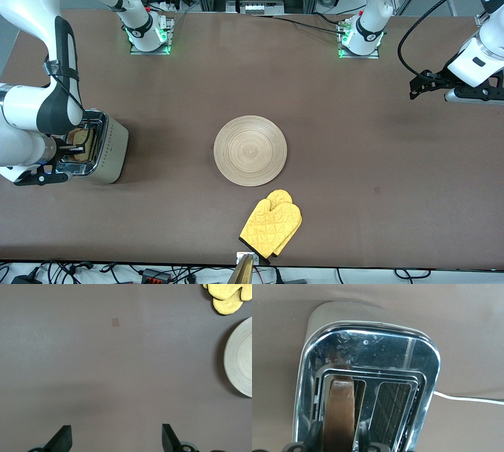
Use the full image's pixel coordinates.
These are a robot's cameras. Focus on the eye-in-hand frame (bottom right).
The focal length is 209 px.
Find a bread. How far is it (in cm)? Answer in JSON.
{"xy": [338, 429], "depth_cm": 13.7}
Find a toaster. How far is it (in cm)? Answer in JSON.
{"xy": [419, 391], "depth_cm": 23.5}
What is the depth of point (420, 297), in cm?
38.1
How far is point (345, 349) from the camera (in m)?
0.201
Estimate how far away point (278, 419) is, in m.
0.427
